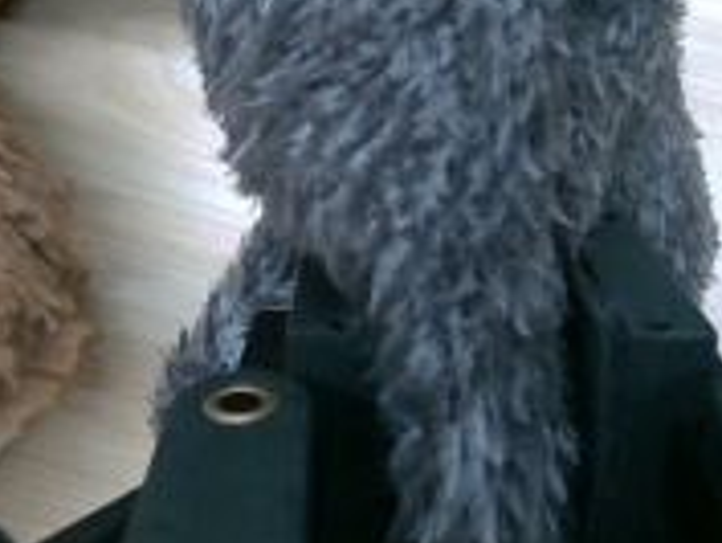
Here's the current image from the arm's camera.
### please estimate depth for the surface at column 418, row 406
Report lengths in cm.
7.6 cm.

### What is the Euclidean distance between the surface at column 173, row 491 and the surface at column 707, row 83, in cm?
Just about 16.9 cm.

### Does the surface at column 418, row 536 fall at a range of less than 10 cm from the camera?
Yes

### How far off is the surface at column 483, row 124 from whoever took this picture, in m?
Roughly 0.074 m.

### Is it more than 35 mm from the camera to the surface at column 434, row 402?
Yes

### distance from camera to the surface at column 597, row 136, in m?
0.086 m, roughly.

